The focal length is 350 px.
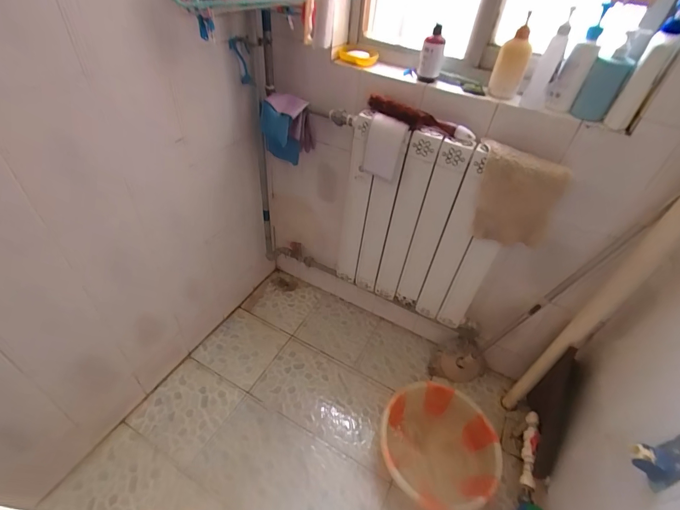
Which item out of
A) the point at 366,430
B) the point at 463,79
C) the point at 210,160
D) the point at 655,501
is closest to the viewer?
the point at 655,501

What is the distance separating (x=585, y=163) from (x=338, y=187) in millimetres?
784

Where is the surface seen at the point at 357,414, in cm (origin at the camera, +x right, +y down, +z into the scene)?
(6.6, 60.8, 134.7)

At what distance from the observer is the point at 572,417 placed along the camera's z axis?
1.065 m

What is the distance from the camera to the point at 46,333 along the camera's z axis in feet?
2.912

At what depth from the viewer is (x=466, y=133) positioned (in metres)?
0.936

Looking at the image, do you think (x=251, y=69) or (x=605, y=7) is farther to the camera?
(x=251, y=69)

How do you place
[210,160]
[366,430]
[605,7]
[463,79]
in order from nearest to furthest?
1. [605,7]
2. [463,79]
3. [210,160]
4. [366,430]

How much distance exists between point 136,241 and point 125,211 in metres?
0.108

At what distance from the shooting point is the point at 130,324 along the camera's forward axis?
3.698 feet

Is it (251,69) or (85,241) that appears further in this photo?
(251,69)

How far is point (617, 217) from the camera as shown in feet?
3.015

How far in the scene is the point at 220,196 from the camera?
1.257 metres

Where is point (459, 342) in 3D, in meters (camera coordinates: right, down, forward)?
(0.488, 0.357, 1.435)

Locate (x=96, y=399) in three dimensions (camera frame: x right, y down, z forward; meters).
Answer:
(-0.757, 0.451, 1.097)

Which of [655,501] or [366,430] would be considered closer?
[655,501]

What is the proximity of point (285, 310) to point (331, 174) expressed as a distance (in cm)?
69.1

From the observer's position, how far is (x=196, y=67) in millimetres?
938

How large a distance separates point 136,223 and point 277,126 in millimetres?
520

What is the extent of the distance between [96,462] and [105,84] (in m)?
1.165

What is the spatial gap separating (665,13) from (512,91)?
0.320 m

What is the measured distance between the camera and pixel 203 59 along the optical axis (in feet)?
3.045

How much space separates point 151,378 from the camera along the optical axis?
1289 millimetres
